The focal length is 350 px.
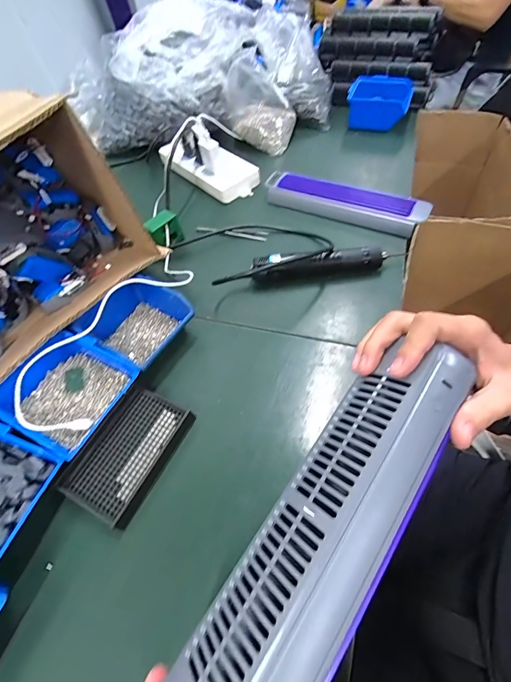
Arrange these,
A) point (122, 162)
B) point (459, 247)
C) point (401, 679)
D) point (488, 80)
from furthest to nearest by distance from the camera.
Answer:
point (488, 80), point (459, 247), point (122, 162), point (401, 679)

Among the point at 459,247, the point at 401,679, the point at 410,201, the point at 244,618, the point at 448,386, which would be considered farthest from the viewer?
the point at 459,247

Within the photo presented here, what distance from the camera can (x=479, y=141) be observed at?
123.5cm

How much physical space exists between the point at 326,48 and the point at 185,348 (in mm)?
839

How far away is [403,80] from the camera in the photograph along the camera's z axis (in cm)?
76.9

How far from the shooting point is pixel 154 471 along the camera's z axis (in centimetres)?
41.5

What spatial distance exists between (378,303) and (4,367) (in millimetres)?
485

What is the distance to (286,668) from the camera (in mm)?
194

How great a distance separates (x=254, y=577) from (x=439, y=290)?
3.537 feet

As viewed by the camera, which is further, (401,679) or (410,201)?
(410,201)

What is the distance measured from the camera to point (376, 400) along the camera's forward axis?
0.258 m

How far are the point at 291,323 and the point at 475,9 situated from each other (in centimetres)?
124.9

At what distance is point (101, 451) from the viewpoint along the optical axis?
43.1 cm

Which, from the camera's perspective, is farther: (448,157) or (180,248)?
(448,157)

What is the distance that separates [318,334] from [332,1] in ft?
4.236

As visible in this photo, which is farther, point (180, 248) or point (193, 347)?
point (180, 248)

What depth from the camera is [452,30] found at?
1.037m

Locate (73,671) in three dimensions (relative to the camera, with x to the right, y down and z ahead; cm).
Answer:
(-16.5, 30.3, 35.6)

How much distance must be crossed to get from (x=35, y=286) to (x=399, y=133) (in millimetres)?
812

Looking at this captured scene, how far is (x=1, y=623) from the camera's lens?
1.184ft

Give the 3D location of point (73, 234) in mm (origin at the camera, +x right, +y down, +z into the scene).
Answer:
(-276, -165, 552)

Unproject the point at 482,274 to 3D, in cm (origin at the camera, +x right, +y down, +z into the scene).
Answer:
(68.3, -20.3, 99.5)

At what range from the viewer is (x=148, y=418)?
0.446 meters
